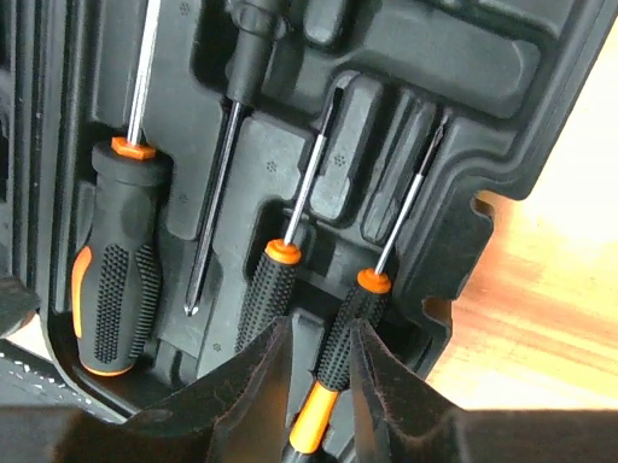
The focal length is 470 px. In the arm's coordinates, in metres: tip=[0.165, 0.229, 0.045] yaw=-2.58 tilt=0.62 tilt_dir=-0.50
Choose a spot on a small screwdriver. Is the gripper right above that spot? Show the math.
Small screwdriver: pixel (363, 303)
Going straight down, the gripper lands at: (331, 317)
Gap right in the image ≈ 0.011 m
Gap up in the image ≈ 0.007 m
Image right, in the arm's axes = (cos(yaw), sin(yaw)) = (cos(-2.58), sin(-2.58)) = (-0.846, -0.533)
Image up, in the arm's axes = (-sin(yaw), cos(yaw)) = (0.533, -0.846)
Move = gap right × image right + gap up × image up = 0.011 × (-0.846, -0.533) + 0.007 × (0.533, -0.846) = (-0.006, -0.012) m
New position = tip + move = (0.165, 0.229) + (-0.006, -0.012) = (0.159, 0.217) m
Distance to move = √((-0.006)² + (-0.012)²) = 0.013 m
Lined up (within 0.02 m)? 0.013 < 0.02, so yes
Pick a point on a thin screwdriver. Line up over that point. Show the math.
Thin screwdriver: pixel (260, 12)
Going straight down, the gripper lands at: (331, 317)
Gap right in the image ≈ -0.017 m
Gap up in the image ≈ 0.091 m
Image right, in the arm's axes = (cos(yaw), sin(yaw)) = (cos(-2.58), sin(-2.58)) = (-0.846, -0.533)
Image up, in the arm's axes = (-sin(yaw), cos(yaw)) = (0.533, -0.846)
Move = gap right × image right + gap up × image up = -0.017 × (-0.846, -0.533) + 0.091 × (0.533, -0.846) = (0.063, -0.068) m
New position = tip + move = (0.165, 0.229) + (0.063, -0.068) = (0.228, 0.161) m
Distance to move = √(0.063² + (-0.068)²) = 0.093 m
Lined up before moving (within 0.02 m)? 0.093 ≥ 0.02, so no
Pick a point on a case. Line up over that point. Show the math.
Case: pixel (497, 56)
Going straight down, the gripper lands at: (331, 317)
Gap right in the image ≈ 0.045 m
Gap up in the image ≈ 0.081 m
Image right, in the arm's axes = (cos(yaw), sin(yaw)) = (cos(-2.58), sin(-2.58)) = (-0.846, -0.533)
Image up, in the arm's axes = (-sin(yaw), cos(yaw)) = (0.533, -0.846)
Move = gap right × image right + gap up × image up = 0.045 × (-0.846, -0.533) + 0.081 × (0.533, -0.846) = (0.005, -0.093) m
New position = tip + move = (0.165, 0.229) + (0.005, -0.093) = (0.170, 0.136) m
Distance to move = √(0.005² + (-0.093)²) = 0.093 m
Lined up before moving (within 0.02 m)? 0.093 ≥ 0.02, so no
